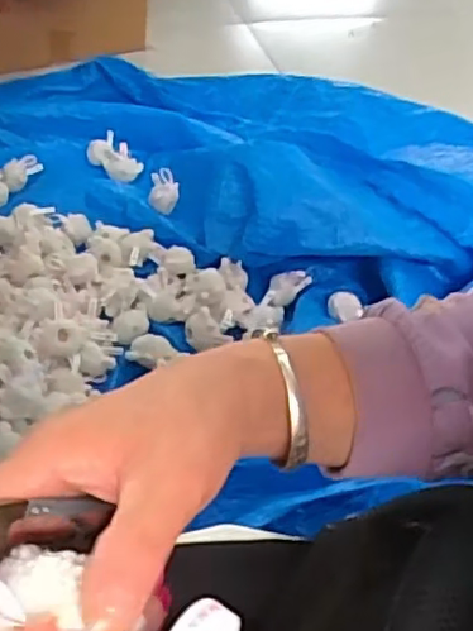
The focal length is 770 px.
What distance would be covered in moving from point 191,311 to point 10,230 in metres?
0.321

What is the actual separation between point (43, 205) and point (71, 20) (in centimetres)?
53.9

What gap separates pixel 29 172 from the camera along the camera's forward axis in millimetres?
1345

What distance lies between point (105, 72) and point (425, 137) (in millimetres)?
655

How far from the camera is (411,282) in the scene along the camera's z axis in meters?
1.200

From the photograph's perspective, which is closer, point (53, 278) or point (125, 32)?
point (53, 278)

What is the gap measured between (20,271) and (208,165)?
0.348 meters

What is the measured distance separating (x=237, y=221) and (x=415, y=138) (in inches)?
17.50

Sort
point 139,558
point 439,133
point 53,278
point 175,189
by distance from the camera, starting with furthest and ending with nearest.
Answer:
point 439,133 > point 175,189 > point 53,278 > point 139,558

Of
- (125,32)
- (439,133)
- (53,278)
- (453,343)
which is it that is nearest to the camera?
(453,343)

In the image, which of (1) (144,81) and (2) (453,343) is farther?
(1) (144,81)

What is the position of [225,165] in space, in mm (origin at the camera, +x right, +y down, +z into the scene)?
(-18, -238, 1199)

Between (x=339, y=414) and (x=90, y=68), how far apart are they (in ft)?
4.502

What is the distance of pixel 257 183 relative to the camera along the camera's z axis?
1.173 meters

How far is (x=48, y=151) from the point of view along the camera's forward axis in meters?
1.392

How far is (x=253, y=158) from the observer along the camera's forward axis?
119.7 centimetres

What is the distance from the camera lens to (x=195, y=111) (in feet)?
4.710

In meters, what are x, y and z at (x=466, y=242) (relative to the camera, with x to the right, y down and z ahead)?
(0.338, -0.110, 1.159)

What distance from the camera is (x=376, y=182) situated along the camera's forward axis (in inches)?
49.58

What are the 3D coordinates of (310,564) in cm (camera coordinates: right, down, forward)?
(3.8, 12.9, 41.3)

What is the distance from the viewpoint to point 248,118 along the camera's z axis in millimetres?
1458

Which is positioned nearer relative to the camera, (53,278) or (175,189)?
(53,278)

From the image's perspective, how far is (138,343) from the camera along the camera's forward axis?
1.055 metres
